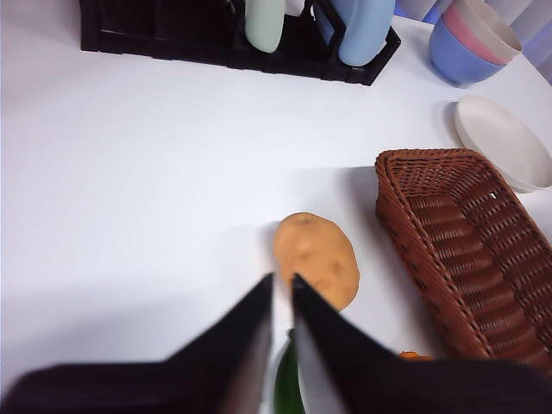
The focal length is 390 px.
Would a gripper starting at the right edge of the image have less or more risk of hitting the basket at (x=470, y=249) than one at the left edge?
more

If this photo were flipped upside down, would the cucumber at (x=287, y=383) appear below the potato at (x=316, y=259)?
no

